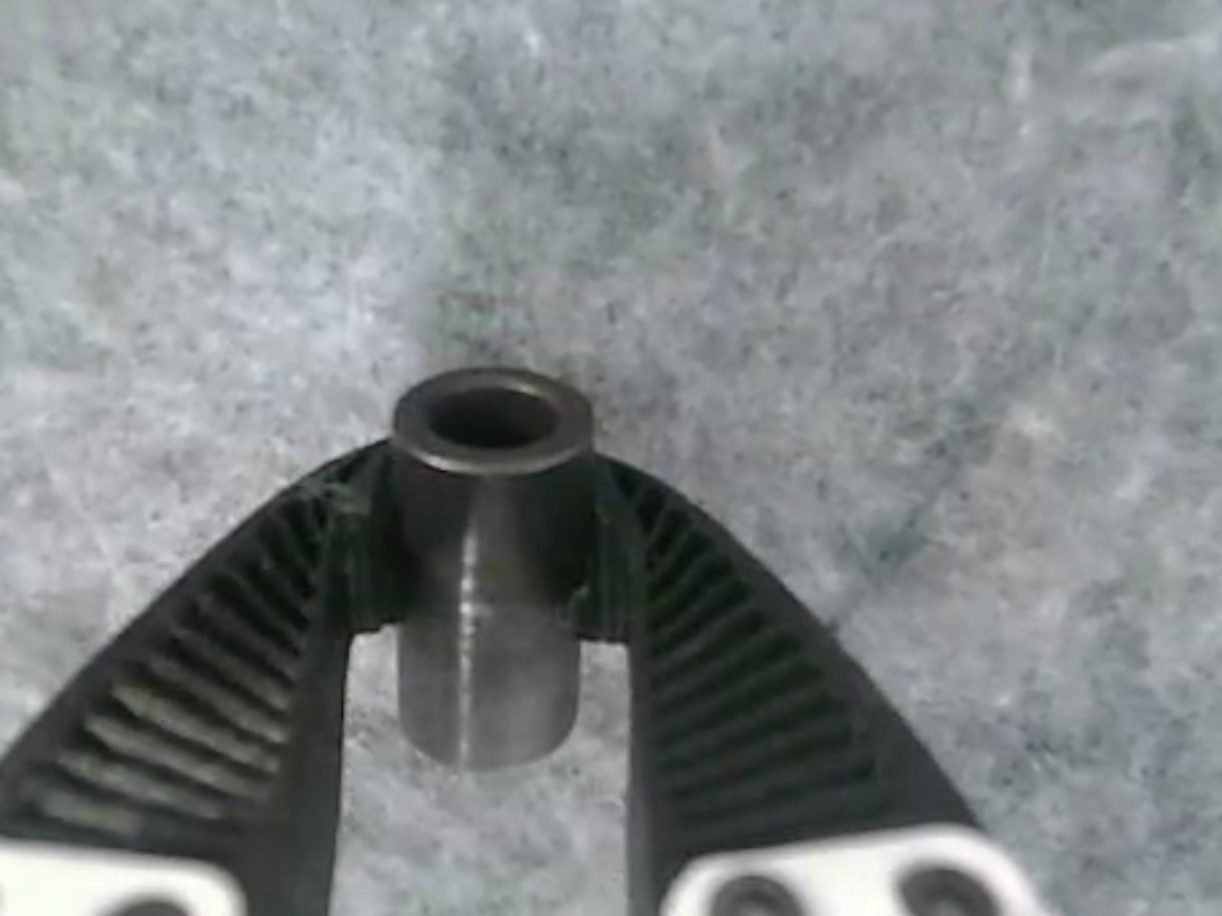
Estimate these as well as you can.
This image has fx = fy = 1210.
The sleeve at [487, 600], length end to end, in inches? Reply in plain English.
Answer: Physically, the sleeve at [487, 600] is about 1.5in in length.
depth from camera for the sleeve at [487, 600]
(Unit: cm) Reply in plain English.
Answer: In camera coordinates, the sleeve at [487, 600] has a depth of 11.1cm.
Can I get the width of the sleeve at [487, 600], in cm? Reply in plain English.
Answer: The physical width of the sleeve at [487, 600] comes out to 1.7cm.
